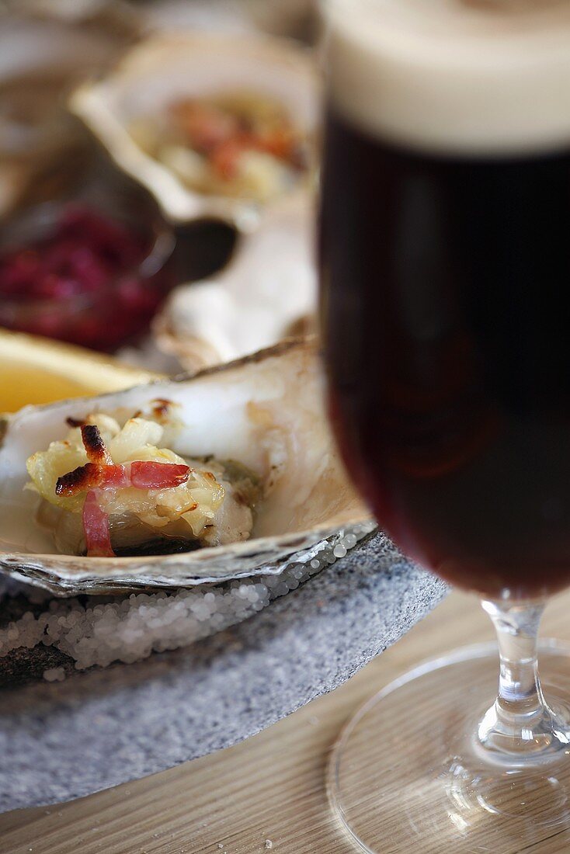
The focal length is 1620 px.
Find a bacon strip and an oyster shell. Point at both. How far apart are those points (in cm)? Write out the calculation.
Bacon strip: pixel (122, 477), depth ≈ 30.0 cm
Oyster shell: pixel (185, 79), depth ≈ 52.7 cm
Difference across the image ≈ 12.2 cm
Depth difference = 52.7 - 30.0 = 22.7 cm
Distance = sqrt(difference across the image^2 + depth difference^2) = sqrt(12.2^2 + 22.7^2) = 25.8 cm
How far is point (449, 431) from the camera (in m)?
0.252
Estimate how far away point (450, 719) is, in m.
0.301
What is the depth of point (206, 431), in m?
0.318
